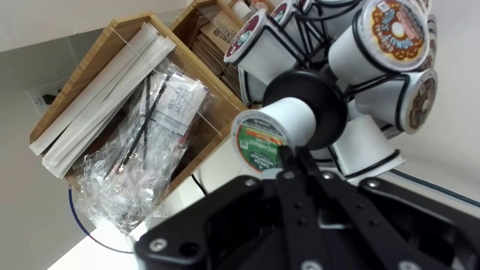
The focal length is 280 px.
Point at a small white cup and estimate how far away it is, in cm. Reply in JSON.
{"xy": [275, 131], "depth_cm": 16.5}
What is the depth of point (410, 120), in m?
0.20
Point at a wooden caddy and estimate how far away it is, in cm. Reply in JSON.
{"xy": [227, 107], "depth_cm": 31.6}
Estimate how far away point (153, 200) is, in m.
0.31
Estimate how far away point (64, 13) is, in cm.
31.8
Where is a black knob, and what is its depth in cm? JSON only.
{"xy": [324, 98], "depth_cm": 19.1}
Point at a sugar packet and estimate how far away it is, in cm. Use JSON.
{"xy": [180, 101], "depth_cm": 31.5}
